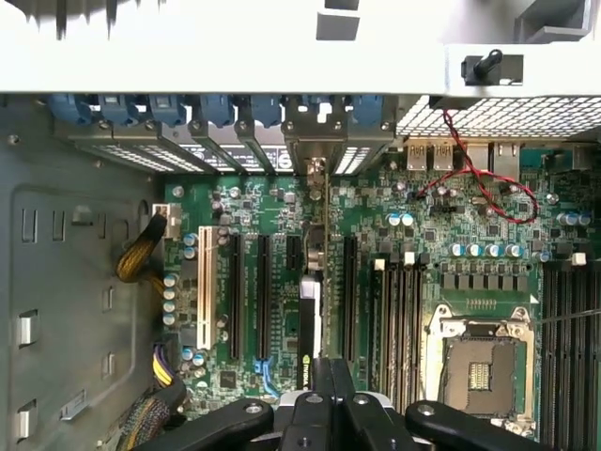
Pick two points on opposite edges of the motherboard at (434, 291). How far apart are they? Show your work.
Physical size ≈ 30.1 cm
Edge pixels: (166, 288), (586, 294)
Size in the image = √((586 − 166)² + (294 − 288)²) = 420 px
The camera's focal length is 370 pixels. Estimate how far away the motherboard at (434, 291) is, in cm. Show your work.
Distance from the camera = focal length × physical size ÷ size in the image = 370 × 30.1 ÷ 420 = 26.5 cm
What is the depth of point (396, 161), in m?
0.261
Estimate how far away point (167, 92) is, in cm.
12.0
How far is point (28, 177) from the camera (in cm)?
15.0
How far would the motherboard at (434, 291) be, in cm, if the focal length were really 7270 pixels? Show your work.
Distance from the camera = focal length × physical size ÷ size in the image = 7270 × 30.1 ÷ 420 = 521.0 cm
